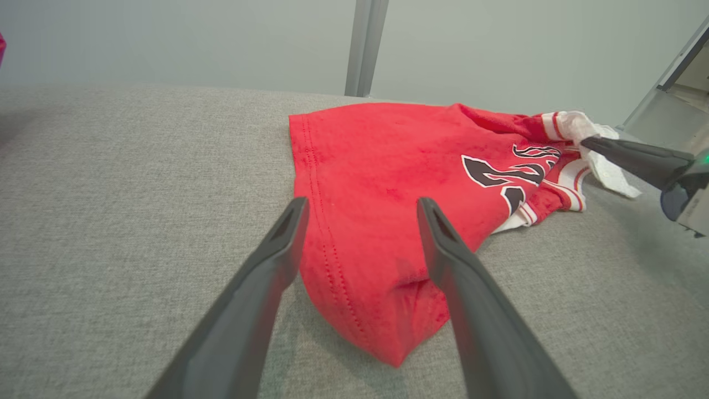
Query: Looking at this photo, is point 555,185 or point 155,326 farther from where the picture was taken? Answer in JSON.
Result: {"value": "point 555,185"}
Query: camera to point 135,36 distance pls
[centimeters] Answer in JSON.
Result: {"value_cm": 49.2}
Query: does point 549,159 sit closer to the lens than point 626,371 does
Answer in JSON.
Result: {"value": false}
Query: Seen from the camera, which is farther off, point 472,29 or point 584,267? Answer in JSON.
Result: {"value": "point 472,29"}
